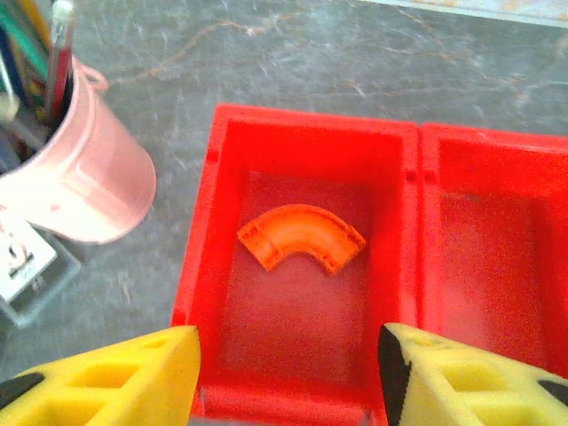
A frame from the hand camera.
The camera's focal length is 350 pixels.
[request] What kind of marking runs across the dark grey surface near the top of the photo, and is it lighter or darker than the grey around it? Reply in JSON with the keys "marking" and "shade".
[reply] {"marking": "veins like those in marble", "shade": "lighter"}
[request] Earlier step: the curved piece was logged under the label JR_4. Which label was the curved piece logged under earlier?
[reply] The curved piece was logged under the label JR_4.
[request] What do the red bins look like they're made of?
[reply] Shiny plastic
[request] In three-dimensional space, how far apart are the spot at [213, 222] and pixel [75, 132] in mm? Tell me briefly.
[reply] Straight-line distance, the spot at [213, 222] to pixel [75, 132]: 83 mm.
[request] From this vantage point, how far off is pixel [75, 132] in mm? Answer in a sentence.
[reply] The depth of pixel [75, 132] is 175 mm.
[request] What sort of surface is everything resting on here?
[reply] Everything is resting on a grey surface that looks like veined marble or stone.
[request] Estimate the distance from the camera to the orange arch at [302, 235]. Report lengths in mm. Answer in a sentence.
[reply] In this image, the depth of the orange arch at [302, 235] is roughly 249 mm.
